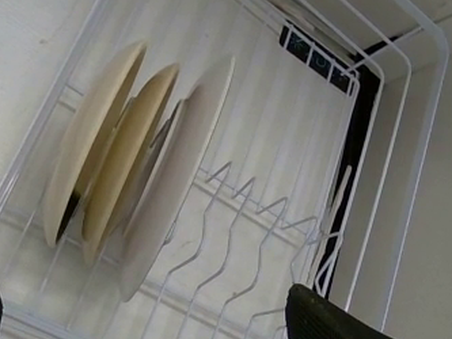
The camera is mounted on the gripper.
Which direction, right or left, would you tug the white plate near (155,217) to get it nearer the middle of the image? Right
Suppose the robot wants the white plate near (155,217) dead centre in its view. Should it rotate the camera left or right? Left
